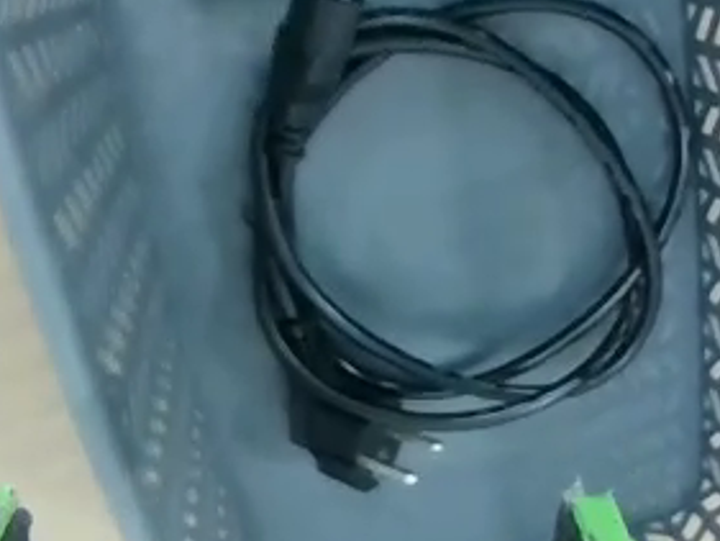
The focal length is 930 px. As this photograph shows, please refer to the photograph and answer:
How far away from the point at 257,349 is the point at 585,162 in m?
0.138

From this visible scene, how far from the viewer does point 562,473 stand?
38.1cm

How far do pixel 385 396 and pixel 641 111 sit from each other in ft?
0.457

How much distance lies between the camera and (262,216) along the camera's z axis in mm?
305

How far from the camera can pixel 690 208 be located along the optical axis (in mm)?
343

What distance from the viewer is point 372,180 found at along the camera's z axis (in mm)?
322

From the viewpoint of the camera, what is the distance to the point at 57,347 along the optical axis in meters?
0.198

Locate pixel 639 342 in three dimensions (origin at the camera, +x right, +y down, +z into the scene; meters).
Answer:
(0.101, 0.026, 0.328)

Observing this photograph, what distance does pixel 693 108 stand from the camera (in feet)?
1.064

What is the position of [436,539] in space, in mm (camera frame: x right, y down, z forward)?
(32, 114, 385)

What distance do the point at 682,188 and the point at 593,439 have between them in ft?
0.376

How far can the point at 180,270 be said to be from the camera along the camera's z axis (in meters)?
0.323

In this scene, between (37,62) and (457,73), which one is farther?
(457,73)

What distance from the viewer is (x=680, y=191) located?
1.067 feet

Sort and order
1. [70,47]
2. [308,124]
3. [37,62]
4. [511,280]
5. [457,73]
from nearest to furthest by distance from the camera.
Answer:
[37,62]
[70,47]
[308,124]
[457,73]
[511,280]

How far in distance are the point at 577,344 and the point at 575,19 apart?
12.6cm

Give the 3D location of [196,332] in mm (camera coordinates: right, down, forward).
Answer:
(-59, 22, 332)

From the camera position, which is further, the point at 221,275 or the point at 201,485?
the point at 221,275

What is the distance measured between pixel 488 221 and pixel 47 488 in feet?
0.663

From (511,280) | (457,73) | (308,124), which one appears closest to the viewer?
(308,124)

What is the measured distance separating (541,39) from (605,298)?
97 mm

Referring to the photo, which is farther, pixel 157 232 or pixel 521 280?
pixel 521 280

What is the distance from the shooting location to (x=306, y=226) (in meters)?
0.325
